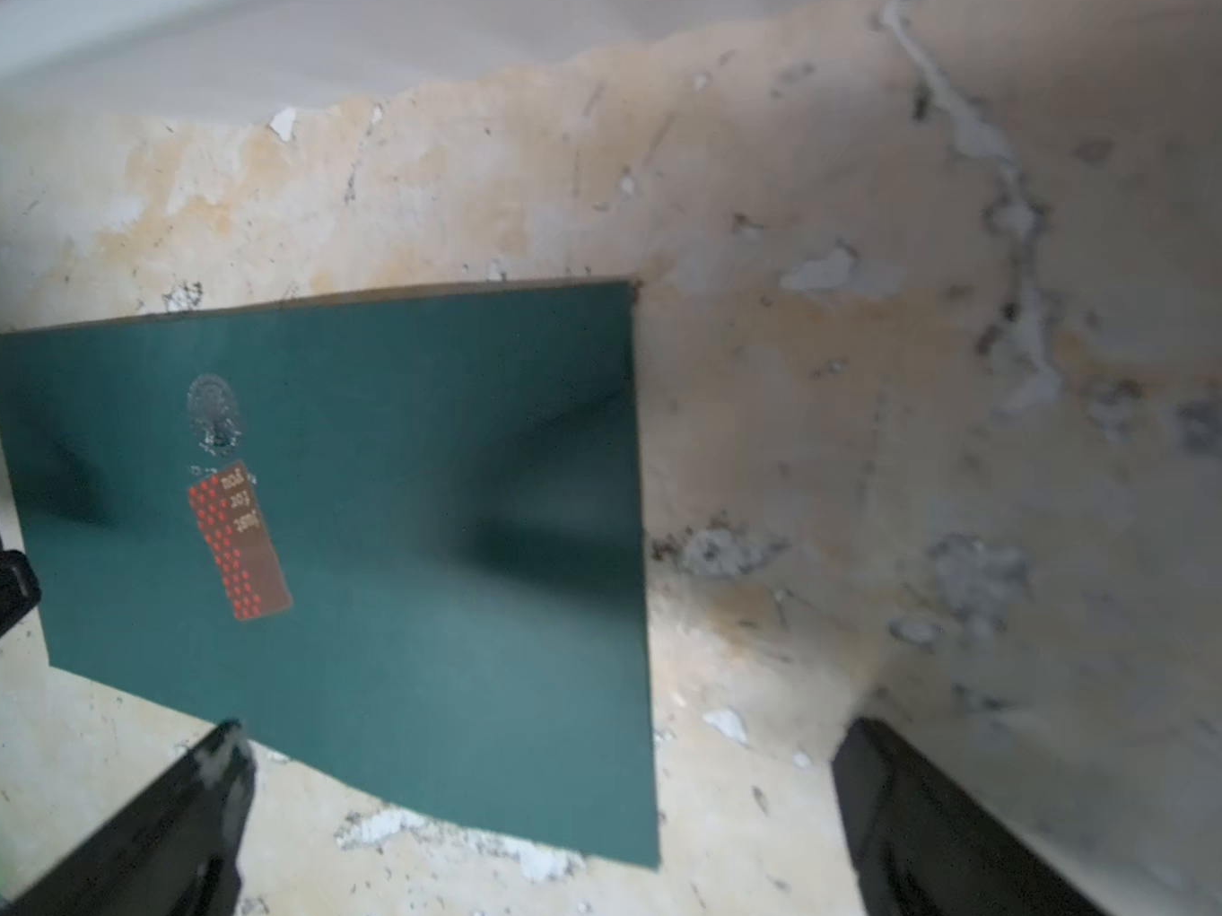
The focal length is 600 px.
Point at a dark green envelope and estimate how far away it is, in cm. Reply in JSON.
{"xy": [448, 676], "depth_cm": 13.5}
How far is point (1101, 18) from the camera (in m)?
0.073
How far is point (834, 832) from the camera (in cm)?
10.4
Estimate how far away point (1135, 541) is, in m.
0.080
